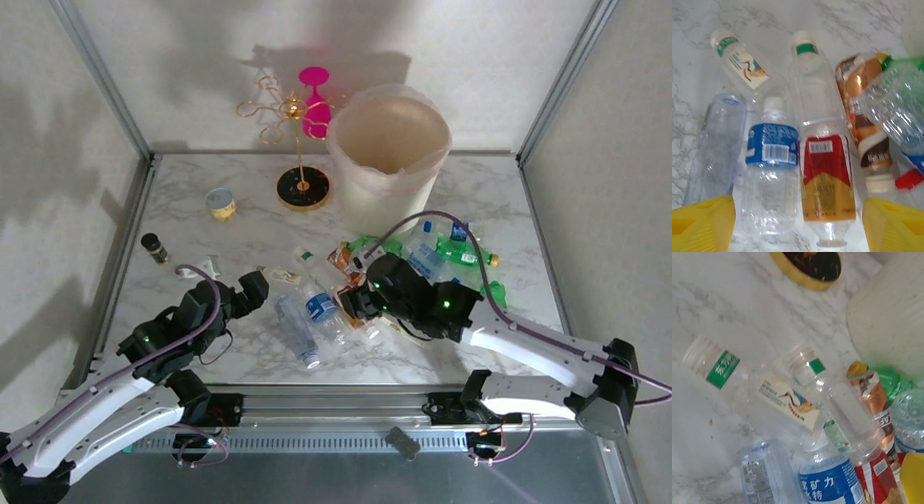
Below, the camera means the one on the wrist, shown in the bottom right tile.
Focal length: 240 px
Estimate the distance from the fingertips to the blue-label bottle at column 836, row 488. [inches]
The straight-line distance between the gripper tips and the blue-label bottle at column 836, row 488 is 7.2 inches.

